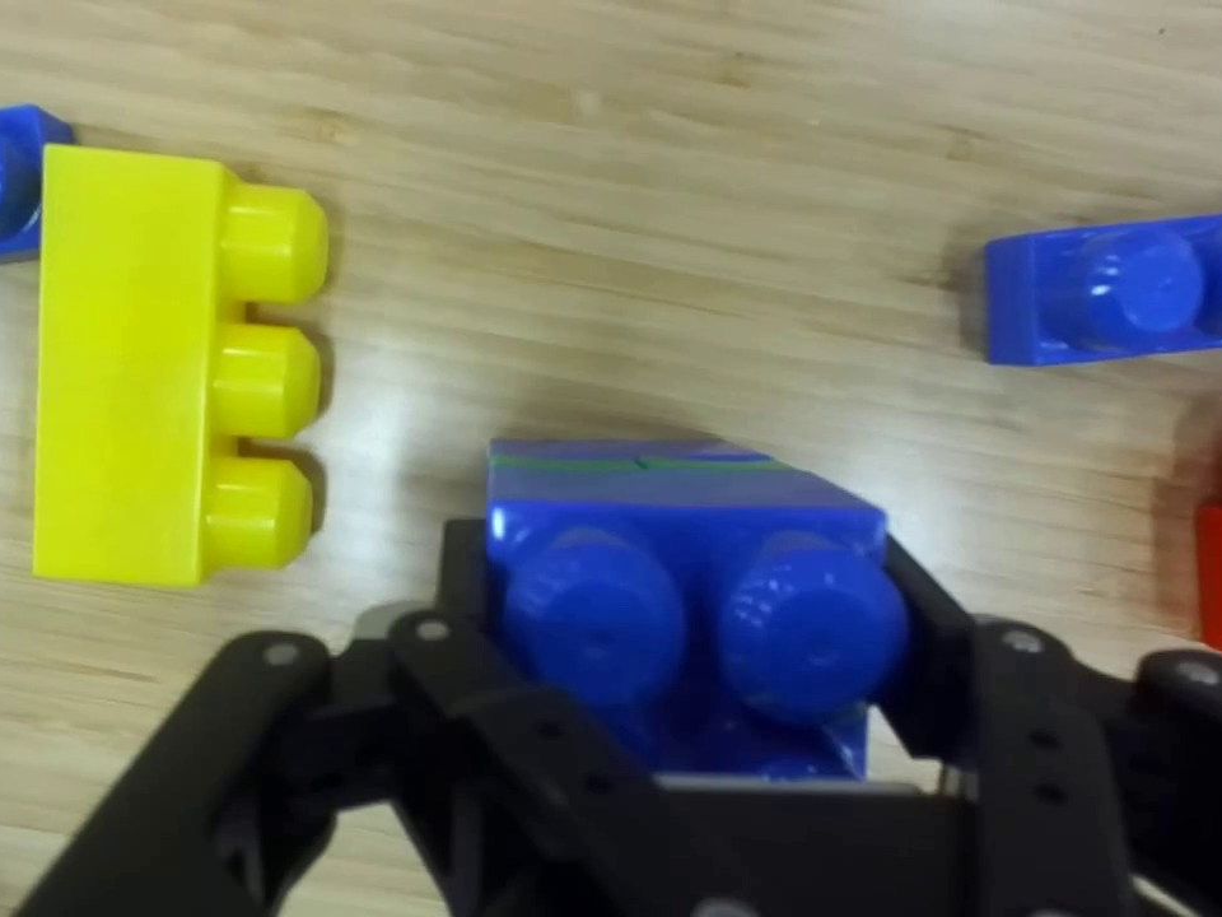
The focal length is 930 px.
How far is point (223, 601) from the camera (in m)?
0.250
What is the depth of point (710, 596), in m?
0.141
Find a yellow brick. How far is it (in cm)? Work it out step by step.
Position in the image: (124, 368)
Opposite edges: (176, 586), (188, 159)
Apparent size = sqrt((188 - 176)**2 + (586 - 159)**2) = 427 px
Physical size ~ 9.6 cm
Distance from the camera = focal length * physical size / apparent size = 930 * 9.6 / 427 = 20.9 cm
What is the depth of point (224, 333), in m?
0.215
